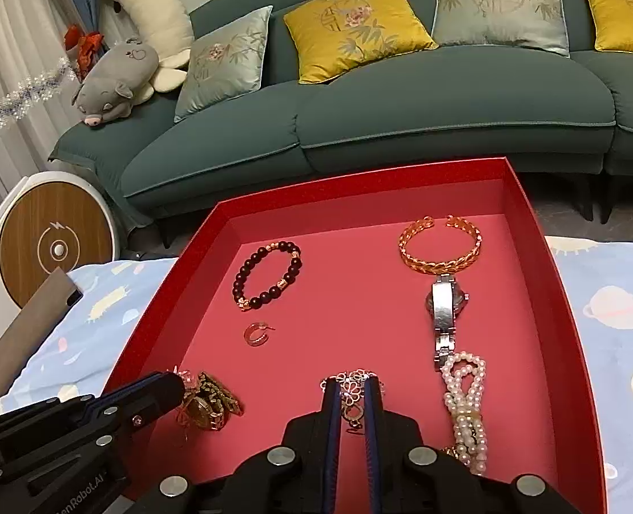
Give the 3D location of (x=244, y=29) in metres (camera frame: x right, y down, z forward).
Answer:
(-0.280, -0.829, 1.066)

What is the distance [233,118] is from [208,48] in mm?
519

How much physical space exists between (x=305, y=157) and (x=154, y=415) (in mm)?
729

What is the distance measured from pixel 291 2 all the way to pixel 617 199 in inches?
51.86

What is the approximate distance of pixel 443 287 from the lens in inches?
7.05

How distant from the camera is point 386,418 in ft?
0.294

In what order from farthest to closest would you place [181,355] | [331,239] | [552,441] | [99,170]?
[99,170] → [331,239] → [181,355] → [552,441]

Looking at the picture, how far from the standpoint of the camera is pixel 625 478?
3.28 inches

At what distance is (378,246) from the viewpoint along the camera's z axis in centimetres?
26.0

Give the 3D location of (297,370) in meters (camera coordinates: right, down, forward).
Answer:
(-0.012, 0.066, 0.199)

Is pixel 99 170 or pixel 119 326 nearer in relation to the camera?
pixel 119 326

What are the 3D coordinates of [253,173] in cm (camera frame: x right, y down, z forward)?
(-15.9, -21.0, 85.7)

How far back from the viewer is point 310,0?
1.078 meters

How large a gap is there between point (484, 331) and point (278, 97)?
0.902m

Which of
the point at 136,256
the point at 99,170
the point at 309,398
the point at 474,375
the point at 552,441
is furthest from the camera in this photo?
the point at 136,256

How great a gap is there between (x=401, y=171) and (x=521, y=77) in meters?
0.576

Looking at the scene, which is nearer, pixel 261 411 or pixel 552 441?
pixel 552 441

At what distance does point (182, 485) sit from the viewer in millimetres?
62

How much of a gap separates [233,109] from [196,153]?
178mm

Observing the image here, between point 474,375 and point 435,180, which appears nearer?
point 474,375

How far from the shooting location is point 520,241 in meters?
0.196

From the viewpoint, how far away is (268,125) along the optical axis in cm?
80.9

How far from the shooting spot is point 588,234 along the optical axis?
67.1 centimetres
